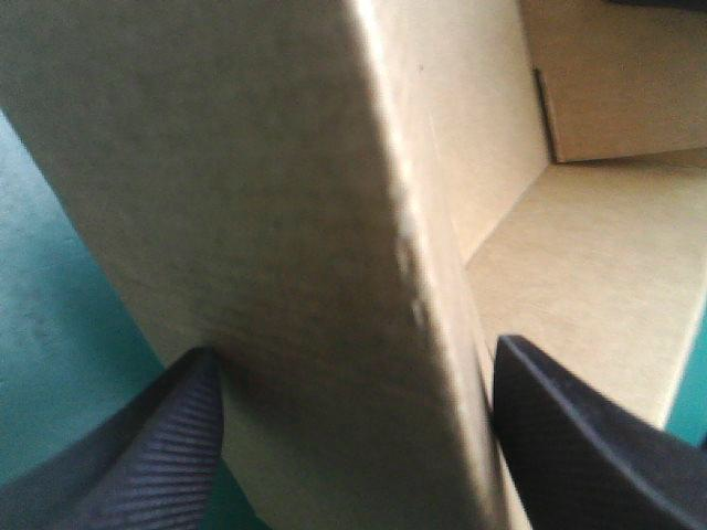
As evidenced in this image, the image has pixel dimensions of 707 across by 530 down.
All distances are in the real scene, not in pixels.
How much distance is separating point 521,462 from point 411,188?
6.4 centimetres

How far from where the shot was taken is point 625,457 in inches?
2.84

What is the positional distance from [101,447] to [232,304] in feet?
0.121

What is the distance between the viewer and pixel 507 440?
109 mm

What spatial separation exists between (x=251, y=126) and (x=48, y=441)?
0.242 m

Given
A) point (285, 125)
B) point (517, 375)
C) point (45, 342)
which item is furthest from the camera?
point (45, 342)

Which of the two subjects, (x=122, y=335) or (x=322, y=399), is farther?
(x=122, y=335)

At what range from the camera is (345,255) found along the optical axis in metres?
0.079

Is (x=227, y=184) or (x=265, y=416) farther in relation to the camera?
(x=265, y=416)

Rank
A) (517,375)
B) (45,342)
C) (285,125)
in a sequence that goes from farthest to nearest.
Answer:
1. (45,342)
2. (517,375)
3. (285,125)

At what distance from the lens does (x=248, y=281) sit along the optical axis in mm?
100

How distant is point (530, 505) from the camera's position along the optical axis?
0.099 metres

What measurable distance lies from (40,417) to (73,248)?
3.11 inches

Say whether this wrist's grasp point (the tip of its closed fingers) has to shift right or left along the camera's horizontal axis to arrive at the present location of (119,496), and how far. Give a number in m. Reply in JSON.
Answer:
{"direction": "left", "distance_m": 0.031}

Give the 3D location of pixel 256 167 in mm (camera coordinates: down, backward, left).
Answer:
(-10, -80, 14)

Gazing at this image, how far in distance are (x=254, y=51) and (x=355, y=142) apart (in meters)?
0.017

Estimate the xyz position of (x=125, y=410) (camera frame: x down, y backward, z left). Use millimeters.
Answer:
(28, -90, 36)

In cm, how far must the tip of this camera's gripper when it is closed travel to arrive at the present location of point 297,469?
3.9

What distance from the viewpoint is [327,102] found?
6.6cm

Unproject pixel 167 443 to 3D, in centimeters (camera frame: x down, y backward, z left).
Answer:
(3.3, -8.8, 2.9)

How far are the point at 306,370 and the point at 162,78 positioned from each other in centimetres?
5.8

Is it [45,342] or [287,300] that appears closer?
[287,300]

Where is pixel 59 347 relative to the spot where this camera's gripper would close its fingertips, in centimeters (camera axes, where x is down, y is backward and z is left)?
(2.0, -14.0, 13.8)

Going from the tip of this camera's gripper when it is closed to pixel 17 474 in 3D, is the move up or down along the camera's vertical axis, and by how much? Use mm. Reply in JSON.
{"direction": "down", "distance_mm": 73}

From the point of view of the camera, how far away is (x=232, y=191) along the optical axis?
88 millimetres

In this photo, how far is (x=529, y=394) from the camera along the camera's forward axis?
9.7cm

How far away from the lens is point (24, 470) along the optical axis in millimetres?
246
